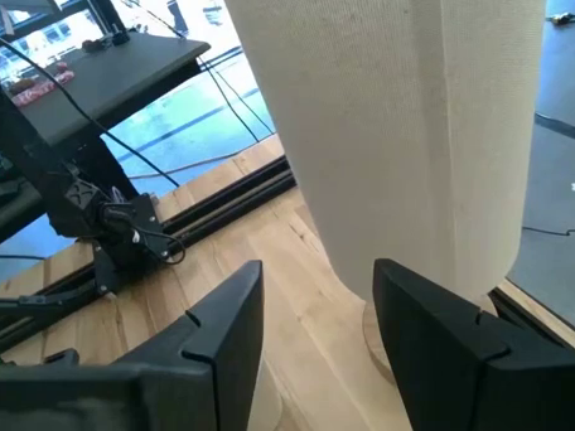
For alignment with the tall white cylinder at (405,129), what lateral step should the arm take in mm? Return JSON. Positive means right.
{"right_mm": 43}

how much further forward from the fingertips to the tall white cylinder at (405,129)
(in mm) Return JSON.
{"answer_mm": 90}

Does pointing the jaws straight at the tall white cylinder at (405,129) require an upward or a downward shift in the gripper camera image? Return JSON.
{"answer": "up"}

